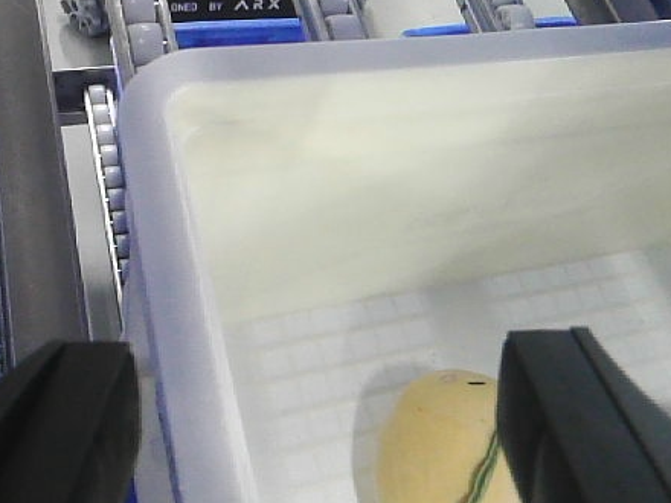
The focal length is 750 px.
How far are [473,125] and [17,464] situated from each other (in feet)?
0.82

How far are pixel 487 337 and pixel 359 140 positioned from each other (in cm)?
19.4

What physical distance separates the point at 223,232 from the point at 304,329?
12.1 centimetres

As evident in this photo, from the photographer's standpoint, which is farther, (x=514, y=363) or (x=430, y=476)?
(x=430, y=476)

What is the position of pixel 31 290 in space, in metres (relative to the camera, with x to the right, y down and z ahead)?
(-0.165, 0.021, 0.408)

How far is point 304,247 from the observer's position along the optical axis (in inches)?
14.24

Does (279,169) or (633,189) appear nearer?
(279,169)

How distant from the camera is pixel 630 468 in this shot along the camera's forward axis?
8.1 centimetres

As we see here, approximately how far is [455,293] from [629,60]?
0.20 metres

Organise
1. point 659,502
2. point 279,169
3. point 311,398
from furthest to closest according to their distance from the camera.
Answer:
point 311,398
point 279,169
point 659,502

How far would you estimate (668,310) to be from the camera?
19.23 inches

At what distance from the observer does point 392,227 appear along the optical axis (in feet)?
1.22

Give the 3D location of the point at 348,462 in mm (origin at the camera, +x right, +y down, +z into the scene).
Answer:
(6, 107, 395)

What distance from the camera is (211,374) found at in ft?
0.67

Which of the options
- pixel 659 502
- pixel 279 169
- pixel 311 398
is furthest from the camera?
pixel 311 398

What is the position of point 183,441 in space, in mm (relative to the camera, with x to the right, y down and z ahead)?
(-39, 48, 195)

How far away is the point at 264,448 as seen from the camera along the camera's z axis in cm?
39.0

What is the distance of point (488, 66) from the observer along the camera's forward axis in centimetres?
27.4

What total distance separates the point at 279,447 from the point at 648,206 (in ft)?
0.83

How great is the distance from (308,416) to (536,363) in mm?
311

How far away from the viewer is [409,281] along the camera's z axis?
44.4 centimetres

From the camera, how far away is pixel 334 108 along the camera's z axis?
270mm

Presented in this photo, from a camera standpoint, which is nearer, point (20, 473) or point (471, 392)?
point (20, 473)
